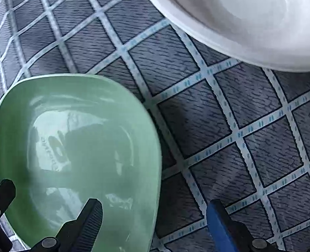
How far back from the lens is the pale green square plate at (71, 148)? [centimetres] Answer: approximately 13.6 centimeters
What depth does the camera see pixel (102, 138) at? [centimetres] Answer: approximately 13.0 centimeters
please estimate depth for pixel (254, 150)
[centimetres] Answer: approximately 11.6 centimeters
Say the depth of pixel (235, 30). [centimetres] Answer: approximately 11.7 centimeters
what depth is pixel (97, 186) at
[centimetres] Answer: approximately 13.4 centimeters
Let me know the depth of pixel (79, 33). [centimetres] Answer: approximately 13.9 centimeters
